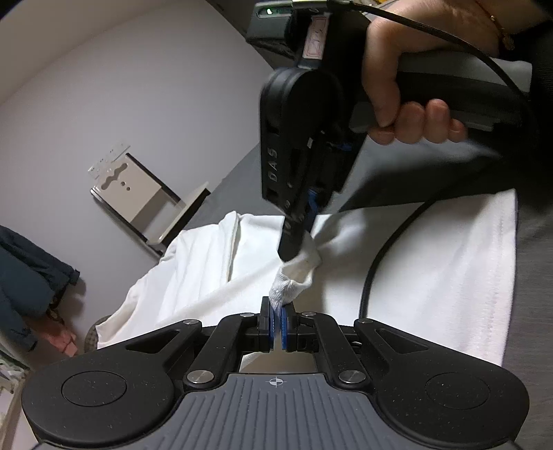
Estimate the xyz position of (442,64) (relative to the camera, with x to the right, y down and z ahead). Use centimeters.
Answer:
(9.6, -10.2, 10.0)

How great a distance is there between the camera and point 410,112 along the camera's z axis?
0.129 metres

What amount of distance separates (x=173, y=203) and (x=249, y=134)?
86.9cm

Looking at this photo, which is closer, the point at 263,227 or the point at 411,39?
the point at 411,39

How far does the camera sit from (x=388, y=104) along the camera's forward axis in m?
0.128

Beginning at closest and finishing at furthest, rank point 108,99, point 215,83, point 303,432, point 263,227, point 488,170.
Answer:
point 303,432
point 488,170
point 263,227
point 108,99
point 215,83

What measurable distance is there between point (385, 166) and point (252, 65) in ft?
8.049

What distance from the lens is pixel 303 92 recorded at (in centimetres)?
10.8

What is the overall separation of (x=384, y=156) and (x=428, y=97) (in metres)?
0.115

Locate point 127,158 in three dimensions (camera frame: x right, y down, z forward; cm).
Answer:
(-96.6, -54.0, 143.1)

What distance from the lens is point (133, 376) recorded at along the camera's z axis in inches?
2.16

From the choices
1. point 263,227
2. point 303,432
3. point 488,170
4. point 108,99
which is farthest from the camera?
point 108,99

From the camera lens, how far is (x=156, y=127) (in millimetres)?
1566

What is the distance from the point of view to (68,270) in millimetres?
1111

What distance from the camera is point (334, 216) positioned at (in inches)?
8.89

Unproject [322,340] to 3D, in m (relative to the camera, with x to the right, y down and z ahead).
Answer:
(0.015, 0.033, 0.081)

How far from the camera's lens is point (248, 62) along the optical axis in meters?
2.031

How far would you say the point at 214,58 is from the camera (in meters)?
1.835

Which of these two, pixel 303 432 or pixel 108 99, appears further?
pixel 108 99

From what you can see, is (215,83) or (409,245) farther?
(215,83)

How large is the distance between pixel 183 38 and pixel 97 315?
229.0 centimetres

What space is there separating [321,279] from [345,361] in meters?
0.117

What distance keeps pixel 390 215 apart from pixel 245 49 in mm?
2633
